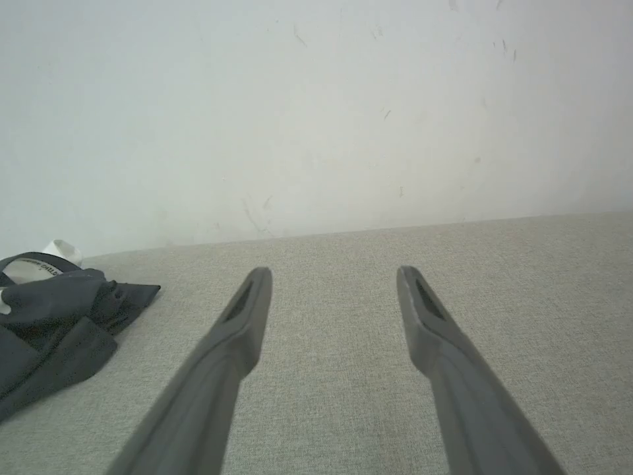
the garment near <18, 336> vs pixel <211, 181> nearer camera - The garment near <18, 336>
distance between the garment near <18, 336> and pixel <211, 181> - 338 millimeters
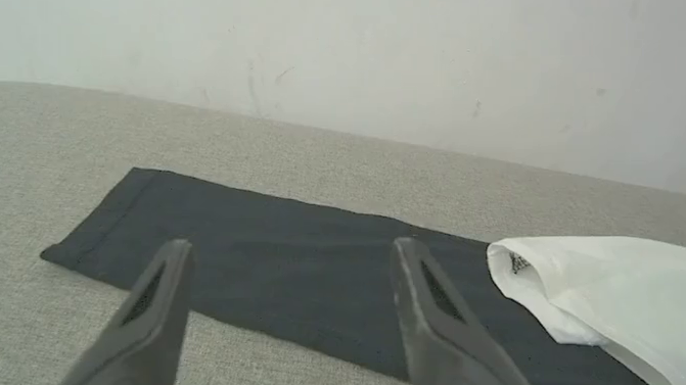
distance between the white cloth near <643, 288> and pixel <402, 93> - 360 millimeters
